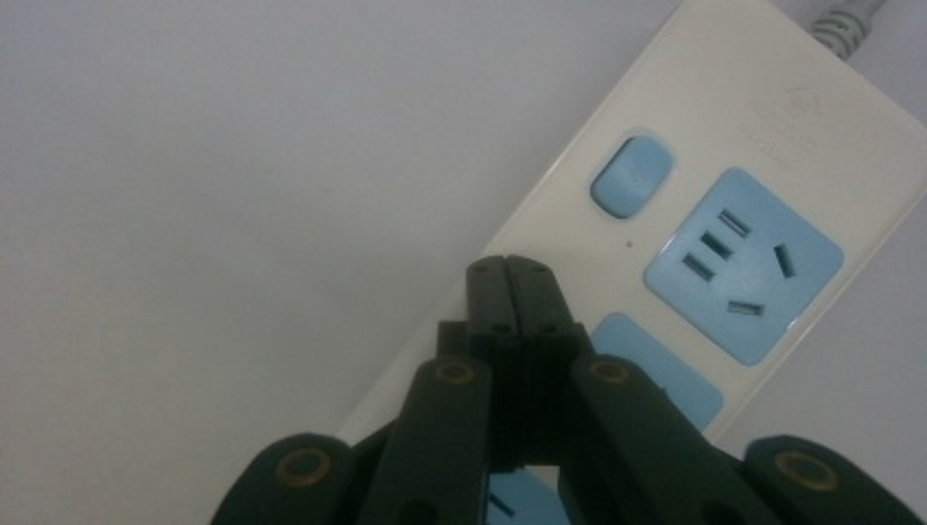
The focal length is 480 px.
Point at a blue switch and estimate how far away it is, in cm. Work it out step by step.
Position in the image: (632, 173)
Opposite edges: (606, 208), (659, 142)
Apparent span = √((659 − 606)² + (208 − 142)²) = 85 px
Real span ≈ 1.9 cm
Depth = focal length × real span ÷ apparent span = 480 × 1.9 ÷ 85 = 10.7 cm
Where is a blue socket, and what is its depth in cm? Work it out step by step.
Position in the image: (742, 263)
Opposite edges: (695, 327), (791, 208)
Apparent span = √((791 − 695)² + (327 − 208)²) = 153 px
Real span ≈ 3.5 cm
Depth = focal length × real span ÷ apparent span = 480 × 3.5 ÷ 153 = 11.0 cm
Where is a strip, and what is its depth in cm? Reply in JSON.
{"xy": [766, 121], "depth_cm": 10.8}
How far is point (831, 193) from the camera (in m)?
0.108
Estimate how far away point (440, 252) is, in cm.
14.1
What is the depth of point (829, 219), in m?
0.108
